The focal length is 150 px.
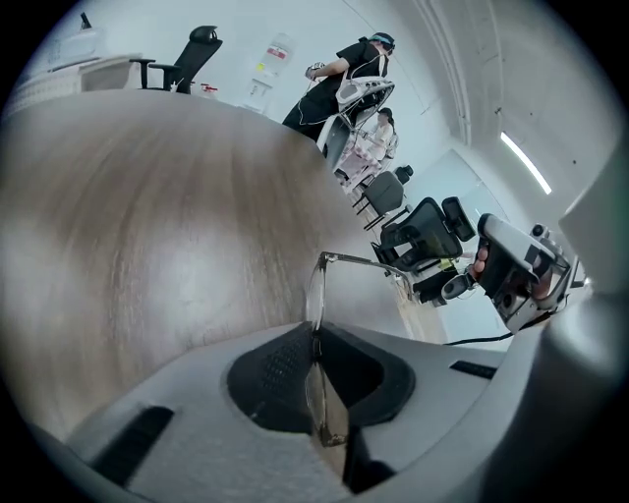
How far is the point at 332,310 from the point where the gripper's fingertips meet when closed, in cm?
7.5

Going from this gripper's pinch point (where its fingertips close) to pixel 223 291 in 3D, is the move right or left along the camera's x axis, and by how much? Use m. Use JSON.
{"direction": "left", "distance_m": 0.086}

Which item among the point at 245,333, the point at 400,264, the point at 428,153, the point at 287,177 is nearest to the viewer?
the point at 245,333

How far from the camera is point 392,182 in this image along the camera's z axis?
135.9cm

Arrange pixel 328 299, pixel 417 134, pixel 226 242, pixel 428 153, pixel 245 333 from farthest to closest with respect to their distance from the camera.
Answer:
1. pixel 428 153
2. pixel 417 134
3. pixel 328 299
4. pixel 226 242
5. pixel 245 333

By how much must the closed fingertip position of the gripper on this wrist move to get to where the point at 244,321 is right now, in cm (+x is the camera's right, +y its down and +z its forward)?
(-6.8, 1.0, 0.5)

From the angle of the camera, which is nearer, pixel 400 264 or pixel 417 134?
pixel 400 264

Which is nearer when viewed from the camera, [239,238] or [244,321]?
[244,321]

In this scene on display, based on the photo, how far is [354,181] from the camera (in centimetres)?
207.8

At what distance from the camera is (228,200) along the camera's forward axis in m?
0.159

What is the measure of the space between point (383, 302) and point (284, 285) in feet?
0.642

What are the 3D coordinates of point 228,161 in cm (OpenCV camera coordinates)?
(-12.6, -13.0, 18.5)

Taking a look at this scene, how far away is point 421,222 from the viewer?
1.031 meters

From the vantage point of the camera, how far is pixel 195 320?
0.092 metres

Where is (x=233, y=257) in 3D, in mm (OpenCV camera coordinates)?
(-78, 9, 135)

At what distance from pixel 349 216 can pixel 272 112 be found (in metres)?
2.012

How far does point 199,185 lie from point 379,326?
324mm

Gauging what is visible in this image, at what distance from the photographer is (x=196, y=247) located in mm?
117

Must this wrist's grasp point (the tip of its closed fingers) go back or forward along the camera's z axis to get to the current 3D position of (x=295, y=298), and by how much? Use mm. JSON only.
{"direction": "forward", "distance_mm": 45}

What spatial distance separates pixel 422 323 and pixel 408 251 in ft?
5.971

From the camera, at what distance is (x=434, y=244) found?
97.6cm

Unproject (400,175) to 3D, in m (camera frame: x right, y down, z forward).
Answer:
(1.976, -1.670, 2.894)

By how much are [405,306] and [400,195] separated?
1604mm

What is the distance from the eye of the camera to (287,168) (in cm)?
26.6

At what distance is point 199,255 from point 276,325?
97mm

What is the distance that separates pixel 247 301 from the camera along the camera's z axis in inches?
4.90

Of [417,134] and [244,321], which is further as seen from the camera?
[417,134]
